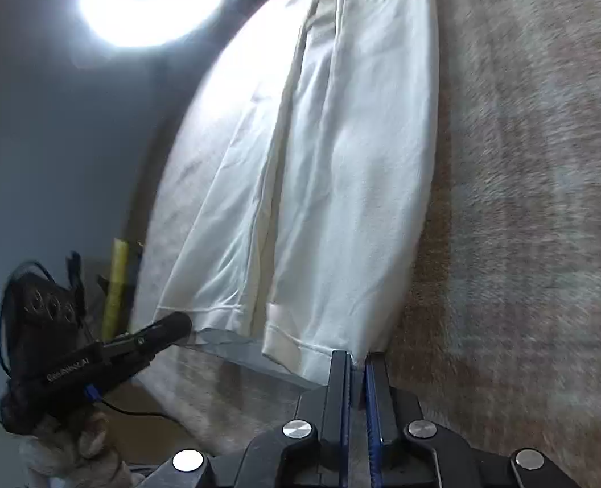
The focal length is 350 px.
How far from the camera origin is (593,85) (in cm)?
9.3

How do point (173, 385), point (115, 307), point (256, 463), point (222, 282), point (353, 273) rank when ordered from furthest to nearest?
point (115, 307)
point (173, 385)
point (222, 282)
point (353, 273)
point (256, 463)

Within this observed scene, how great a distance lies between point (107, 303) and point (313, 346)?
786 mm

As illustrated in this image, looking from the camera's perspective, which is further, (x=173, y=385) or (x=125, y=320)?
(x=125, y=320)

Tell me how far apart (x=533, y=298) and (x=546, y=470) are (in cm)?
6.6

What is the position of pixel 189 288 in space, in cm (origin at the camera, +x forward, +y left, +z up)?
(25.1, 8.4, -3.2)

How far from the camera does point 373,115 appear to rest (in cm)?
17.3

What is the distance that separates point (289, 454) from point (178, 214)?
405 millimetres

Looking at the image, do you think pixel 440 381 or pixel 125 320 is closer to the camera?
pixel 440 381

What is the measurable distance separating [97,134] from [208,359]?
217.1 cm

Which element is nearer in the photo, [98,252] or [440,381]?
[440,381]

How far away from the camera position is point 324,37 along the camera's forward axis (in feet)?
0.82

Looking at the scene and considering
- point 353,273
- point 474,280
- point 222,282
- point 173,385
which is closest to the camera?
point 474,280

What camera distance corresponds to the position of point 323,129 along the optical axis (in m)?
0.20

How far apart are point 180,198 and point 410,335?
1.293 ft

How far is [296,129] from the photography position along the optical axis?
23.4 cm

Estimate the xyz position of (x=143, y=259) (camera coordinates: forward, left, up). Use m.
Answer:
(0.576, 0.281, -0.023)

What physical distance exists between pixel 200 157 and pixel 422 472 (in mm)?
438

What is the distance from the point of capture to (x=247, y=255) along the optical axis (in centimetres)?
21.3

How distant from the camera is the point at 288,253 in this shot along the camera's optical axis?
0.19m

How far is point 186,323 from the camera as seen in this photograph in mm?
239

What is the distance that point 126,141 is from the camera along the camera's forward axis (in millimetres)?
2006

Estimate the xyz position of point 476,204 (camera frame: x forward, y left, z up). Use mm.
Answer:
(127, -70, 17)
